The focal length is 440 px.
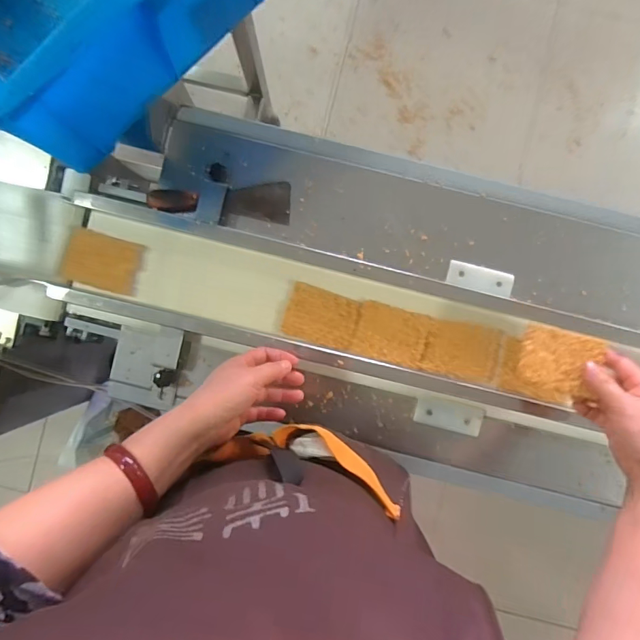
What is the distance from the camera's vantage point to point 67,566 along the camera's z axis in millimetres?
330

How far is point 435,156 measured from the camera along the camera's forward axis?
1.292 metres

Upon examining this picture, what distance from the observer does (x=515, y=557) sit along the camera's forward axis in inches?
47.46

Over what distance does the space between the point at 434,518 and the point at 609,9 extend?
1.532 meters

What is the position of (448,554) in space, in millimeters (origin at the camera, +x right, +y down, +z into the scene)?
(363, 662, 1255)

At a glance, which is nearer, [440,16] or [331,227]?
[331,227]

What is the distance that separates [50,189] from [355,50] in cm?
103.8

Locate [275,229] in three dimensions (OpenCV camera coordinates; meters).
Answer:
(-0.058, -0.118, 0.576)

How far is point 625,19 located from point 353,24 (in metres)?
0.775

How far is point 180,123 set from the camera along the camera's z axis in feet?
1.885

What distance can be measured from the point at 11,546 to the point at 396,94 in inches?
53.08

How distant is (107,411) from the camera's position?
94.6 centimetres

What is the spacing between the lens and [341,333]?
22.22 inches

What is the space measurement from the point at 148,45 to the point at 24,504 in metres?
0.395

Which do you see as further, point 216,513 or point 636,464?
point 636,464

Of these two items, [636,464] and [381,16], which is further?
[381,16]

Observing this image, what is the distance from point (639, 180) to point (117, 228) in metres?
1.456

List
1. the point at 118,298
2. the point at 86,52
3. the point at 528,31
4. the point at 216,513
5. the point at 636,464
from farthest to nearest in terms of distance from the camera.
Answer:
the point at 528,31 → the point at 118,298 → the point at 636,464 → the point at 86,52 → the point at 216,513

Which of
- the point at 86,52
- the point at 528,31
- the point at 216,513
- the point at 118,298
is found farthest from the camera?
the point at 528,31

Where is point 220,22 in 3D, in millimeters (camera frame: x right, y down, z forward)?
(-106, -315, 469)

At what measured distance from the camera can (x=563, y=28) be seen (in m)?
1.272

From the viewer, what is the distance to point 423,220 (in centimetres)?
56.9

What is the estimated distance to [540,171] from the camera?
4.224 ft
